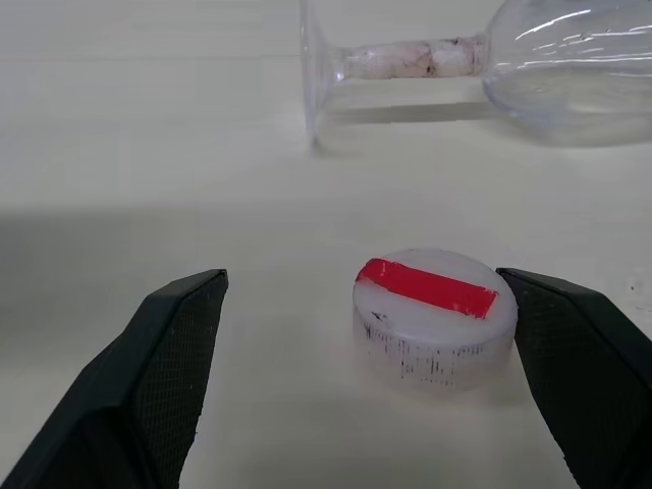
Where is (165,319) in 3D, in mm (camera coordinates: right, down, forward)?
(-27, 13, 69)

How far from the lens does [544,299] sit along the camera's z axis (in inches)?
3.21

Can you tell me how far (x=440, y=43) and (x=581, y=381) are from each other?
0.541ft

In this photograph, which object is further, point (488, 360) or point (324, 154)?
point (324, 154)

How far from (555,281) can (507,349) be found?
18 millimetres

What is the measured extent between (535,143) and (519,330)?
143 millimetres

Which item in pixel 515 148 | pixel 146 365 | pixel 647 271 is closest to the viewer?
pixel 146 365

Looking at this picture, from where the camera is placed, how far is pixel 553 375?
0.254 feet

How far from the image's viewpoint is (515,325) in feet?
0.287

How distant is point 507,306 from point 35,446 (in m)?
0.087

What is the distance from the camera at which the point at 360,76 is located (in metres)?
0.191

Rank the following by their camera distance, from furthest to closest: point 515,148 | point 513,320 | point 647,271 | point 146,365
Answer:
point 515,148
point 647,271
point 513,320
point 146,365

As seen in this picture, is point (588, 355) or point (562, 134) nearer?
point (588, 355)

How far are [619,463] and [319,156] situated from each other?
0.168 metres

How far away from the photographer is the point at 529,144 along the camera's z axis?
7.84 inches

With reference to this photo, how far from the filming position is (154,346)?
2.48 inches

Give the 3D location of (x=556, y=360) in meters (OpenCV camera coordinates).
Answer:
(0.046, 0.022, 0.077)

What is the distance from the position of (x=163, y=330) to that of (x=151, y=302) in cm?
1.0

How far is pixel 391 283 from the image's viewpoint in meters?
0.092

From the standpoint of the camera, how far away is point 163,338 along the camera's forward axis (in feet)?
0.214

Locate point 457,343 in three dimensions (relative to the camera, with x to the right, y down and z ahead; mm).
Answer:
(30, 21, 86)

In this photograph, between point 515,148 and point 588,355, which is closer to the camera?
point 588,355

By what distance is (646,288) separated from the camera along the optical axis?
5.68 inches
